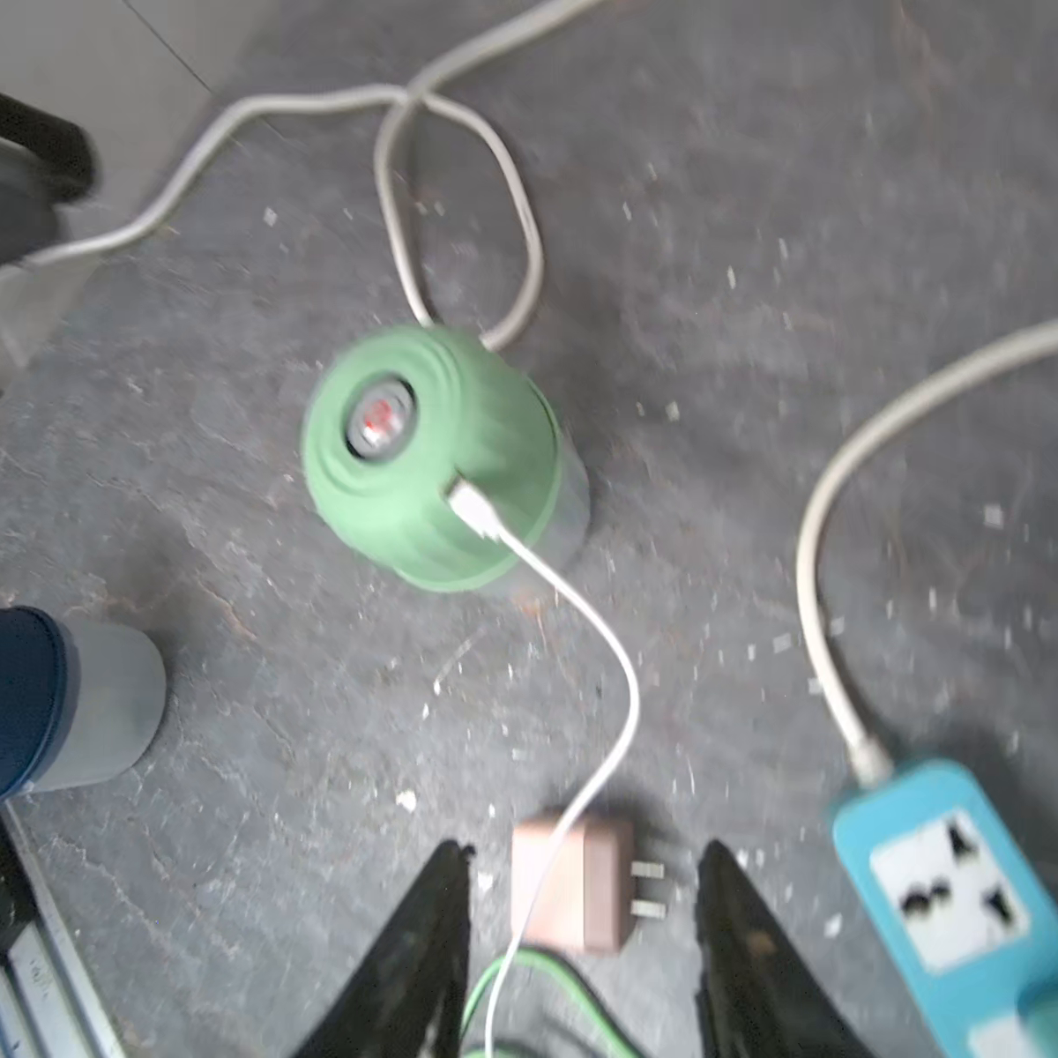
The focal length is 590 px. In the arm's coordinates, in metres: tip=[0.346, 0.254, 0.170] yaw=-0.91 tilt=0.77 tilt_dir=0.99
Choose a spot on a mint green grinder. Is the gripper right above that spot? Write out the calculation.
Mint green grinder: at (421, 413)
Going straight down, the gripper lands at: (711, 765)
Error right in the image ~ -0.075 m
Error up in the image ~ 0.109 m
Image right, in the arm's axes = (cos(yaw), sin(yaw)) = (cos(-0.91), sin(-0.91)) = (0.614, -0.790)
Image up, in the arm's axes = (-sin(yaw), cos(yaw)) = (0.790, 0.614)
Move = error right * image right + error up * image up = -0.075 * (0.614, -0.790) + 0.109 * (0.790, 0.614) = (0.040, 0.126) m
Goal = tip + move = (0.346, 0.254) + (0.040, 0.126) = (0.386, 0.380) m
Length of the move = sqrt(0.040**2 + 0.126**2) = 0.132 m
Lined up (within 0.02 m)? 0.132 >= 0.02, so no
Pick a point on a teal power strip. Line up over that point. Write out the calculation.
Teal power strip: at (974, 931)
Going straight down, the gripper lands at: (711, 765)
Error right in the image ~ 0.082 m
Error up in the image ~ -0.040 m
Image right, in the arm's axes = (cos(yaw), sin(yaw)) = (cos(-0.91), sin(-0.91)) = (0.614, -0.790)
Image up, in the arm's axes = (-sin(yaw), cos(yaw)) = (0.790, 0.614)
Move = error right * image right + error up * image up = 0.082 * (0.614, -0.790) + (-0.040) * (0.790, 0.614) = (0.019, -0.089) m
Goal = tip + move = (0.346, 0.254) + (0.019, -0.089) = (0.365, 0.165) m
Length of the move = sqrt(0.019**2 + (-0.089)**2) = 0.091 m
Lined up already (within 0.02 m)? 0.091 >= 0.02, so no
